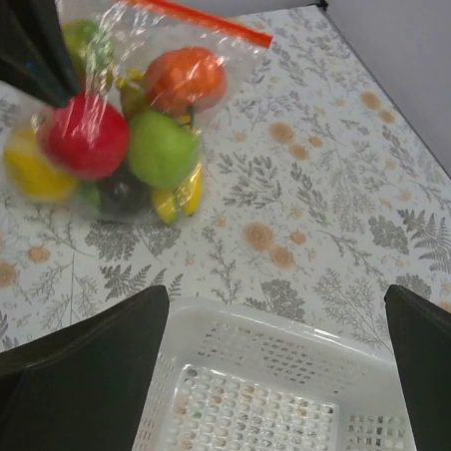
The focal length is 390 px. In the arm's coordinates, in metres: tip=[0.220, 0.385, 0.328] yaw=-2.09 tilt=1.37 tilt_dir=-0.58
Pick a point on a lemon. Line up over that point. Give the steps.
Lemon: at (37, 180)
Going straight down, the gripper lands at: (194, 393)
Gap right in the picture ≈ -0.183 m
Gap up in the picture ≈ 0.185 m
Picture right, in the arm's axes = (cos(yaw), sin(yaw)) = (cos(-2.09), sin(-2.09)) = (-0.496, -0.868)
Picture up, in the arm's axes = (-sin(yaw), cos(yaw)) = (0.868, -0.496)
Move = gap right × picture right + gap up × picture up = -0.183 × (-0.496, -0.868) + 0.185 × (0.868, -0.496) = (0.251, 0.067) m
Target = tip + move = (0.220, 0.385) + (0.251, 0.067) = (0.471, 0.452) m
Distance to move = √(0.251² + 0.067²) = 0.260 m
Lined up before moving (within 0.02 m)? 0.260 ≥ 0.02, so no
